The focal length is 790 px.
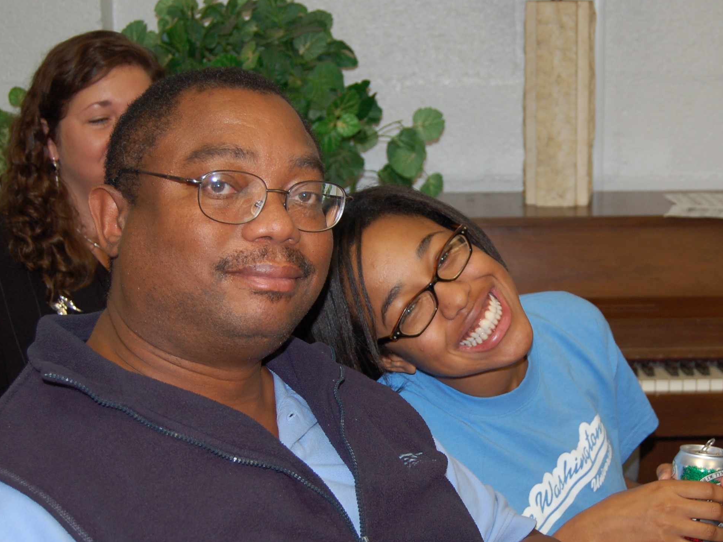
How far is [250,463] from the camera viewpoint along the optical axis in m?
0.79

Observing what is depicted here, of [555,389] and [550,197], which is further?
[550,197]

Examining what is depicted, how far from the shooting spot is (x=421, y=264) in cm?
128

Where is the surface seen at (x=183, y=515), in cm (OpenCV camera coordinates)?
(-16, 22, 72)

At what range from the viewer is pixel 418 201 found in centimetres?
138

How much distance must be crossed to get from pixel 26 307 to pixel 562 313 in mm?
1100

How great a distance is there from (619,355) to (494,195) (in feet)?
3.86

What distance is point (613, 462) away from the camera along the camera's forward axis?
1.35 meters

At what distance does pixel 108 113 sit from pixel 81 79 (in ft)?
0.30

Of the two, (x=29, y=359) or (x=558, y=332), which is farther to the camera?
(x=558, y=332)

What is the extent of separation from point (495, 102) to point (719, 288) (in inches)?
39.4

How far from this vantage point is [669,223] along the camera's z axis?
2.17 meters

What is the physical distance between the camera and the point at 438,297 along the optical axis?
1.27 metres

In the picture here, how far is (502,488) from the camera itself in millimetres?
1222

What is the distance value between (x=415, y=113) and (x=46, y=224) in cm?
111

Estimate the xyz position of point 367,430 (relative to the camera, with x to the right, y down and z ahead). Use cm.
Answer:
(1, 19, 95)

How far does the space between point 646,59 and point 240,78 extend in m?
2.14

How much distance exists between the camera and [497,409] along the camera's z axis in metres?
1.29

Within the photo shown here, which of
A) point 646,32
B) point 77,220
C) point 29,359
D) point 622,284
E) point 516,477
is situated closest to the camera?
point 29,359

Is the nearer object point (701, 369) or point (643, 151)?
point (701, 369)

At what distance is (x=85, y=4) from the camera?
7.87ft

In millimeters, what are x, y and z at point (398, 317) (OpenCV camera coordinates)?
(60, 75, 1278)

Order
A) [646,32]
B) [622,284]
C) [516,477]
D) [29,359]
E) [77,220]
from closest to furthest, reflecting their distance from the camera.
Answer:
[29,359] < [516,477] < [77,220] < [622,284] < [646,32]
